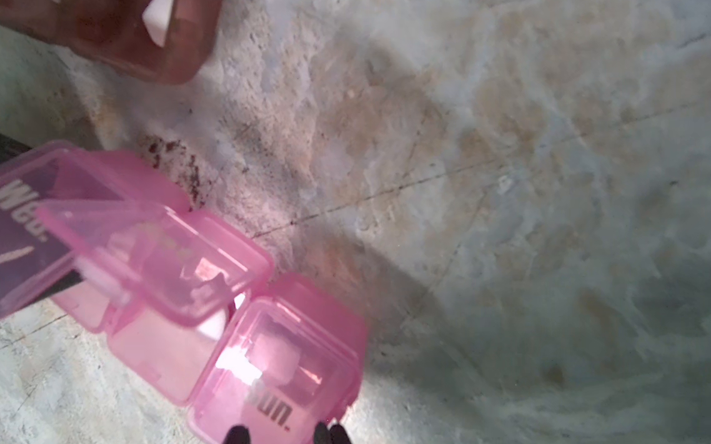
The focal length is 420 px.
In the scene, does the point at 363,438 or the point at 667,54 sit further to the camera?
the point at 363,438

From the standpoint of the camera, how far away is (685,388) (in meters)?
0.107

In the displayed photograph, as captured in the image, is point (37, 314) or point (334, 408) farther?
point (37, 314)

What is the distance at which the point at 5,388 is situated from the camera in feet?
0.436

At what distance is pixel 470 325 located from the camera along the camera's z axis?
0.109m

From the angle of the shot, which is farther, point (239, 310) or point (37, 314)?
point (37, 314)

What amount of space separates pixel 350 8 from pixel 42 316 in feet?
0.430

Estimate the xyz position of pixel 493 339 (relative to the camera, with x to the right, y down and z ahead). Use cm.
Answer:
(3.1, 2.6, 10.9)

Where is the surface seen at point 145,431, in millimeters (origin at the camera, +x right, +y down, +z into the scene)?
(-68, 64, 128)

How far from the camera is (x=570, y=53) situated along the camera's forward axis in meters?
0.096

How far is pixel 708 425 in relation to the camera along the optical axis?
108 millimetres

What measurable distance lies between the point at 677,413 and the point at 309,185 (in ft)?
0.304

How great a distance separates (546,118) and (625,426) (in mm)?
67

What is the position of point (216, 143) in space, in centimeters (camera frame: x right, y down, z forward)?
(-3.7, -2.0, 10.7)

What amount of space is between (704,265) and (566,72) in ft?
0.150

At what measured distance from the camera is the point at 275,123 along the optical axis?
10.5 centimetres

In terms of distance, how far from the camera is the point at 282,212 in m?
0.109

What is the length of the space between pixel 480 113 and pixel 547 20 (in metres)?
0.021

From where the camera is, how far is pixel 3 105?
0.368ft

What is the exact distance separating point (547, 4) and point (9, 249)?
0.375 feet

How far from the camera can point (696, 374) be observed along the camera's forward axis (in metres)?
0.106
